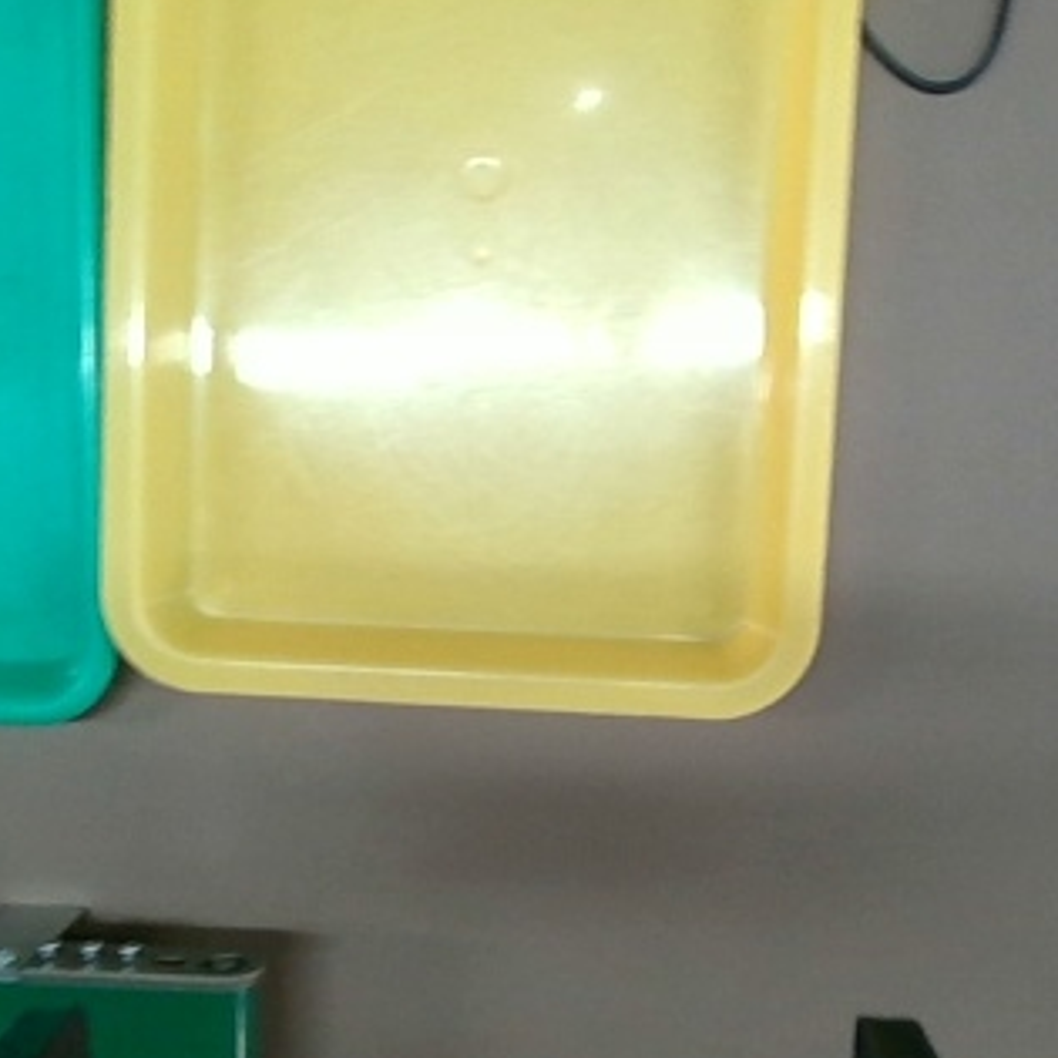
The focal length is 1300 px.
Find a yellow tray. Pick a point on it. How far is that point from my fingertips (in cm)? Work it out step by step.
Where the fingertips would meet: at (483, 1049), depth ~ 16.4 cm
Yellow tray: at (488, 41), depth ~ 48.4 cm
Forward = object depth - fingertip depth = 48.4 - 16.4 = 32.0 cm
Right of the fingertips ~ -1.9 cm
Down from the fingertips ~ -25.9 cm
Distance = sqrt(forward**2 + right**2 + down**2) = sqrt(32.0**2 + (-1.9)**2 + (-25.9)**2) = 41.2 cm
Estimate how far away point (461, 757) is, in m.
0.510
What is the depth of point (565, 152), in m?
0.487
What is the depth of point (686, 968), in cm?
51.7
